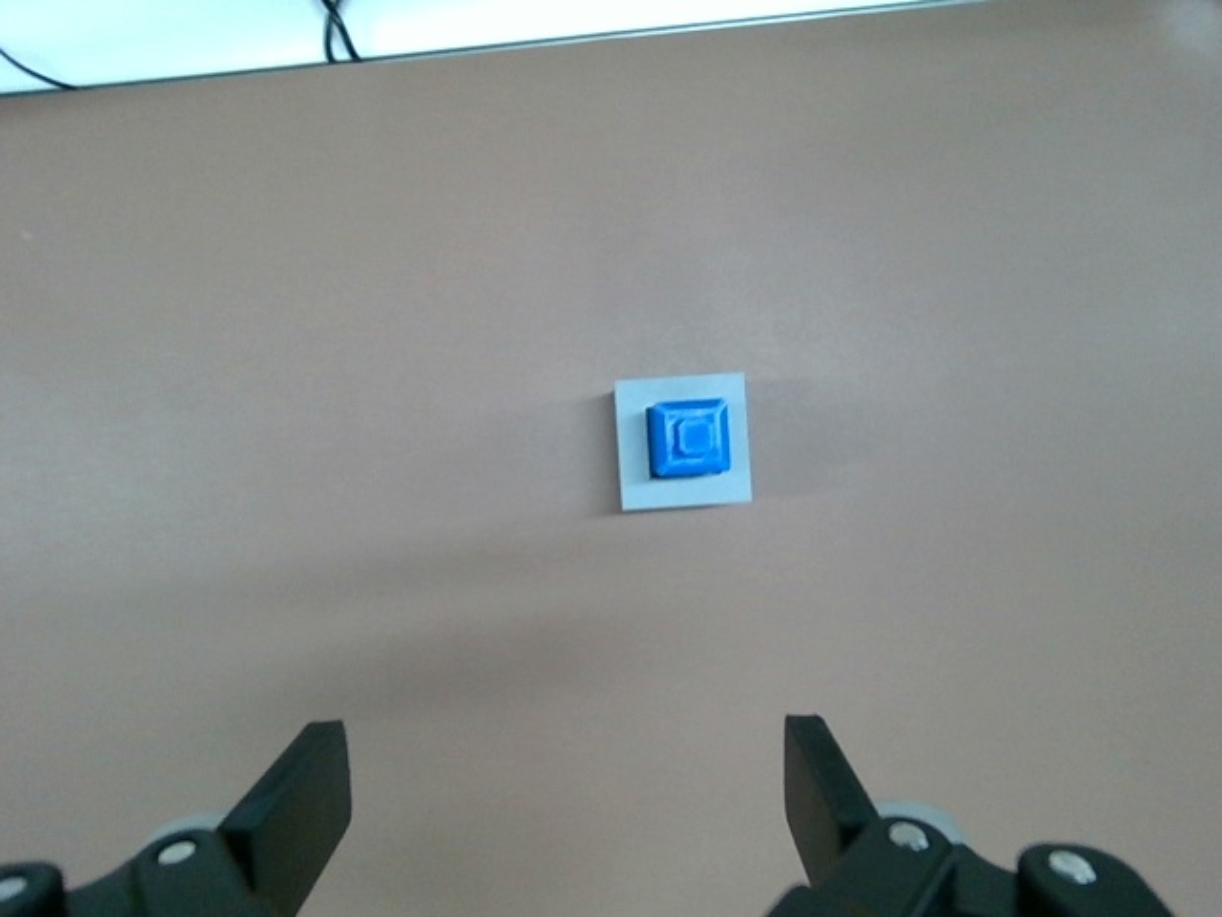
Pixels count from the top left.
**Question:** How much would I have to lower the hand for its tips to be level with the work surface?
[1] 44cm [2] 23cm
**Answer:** 1

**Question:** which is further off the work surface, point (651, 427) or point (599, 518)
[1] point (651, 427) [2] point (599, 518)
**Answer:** 1

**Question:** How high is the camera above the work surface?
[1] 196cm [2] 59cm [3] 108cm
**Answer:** 2

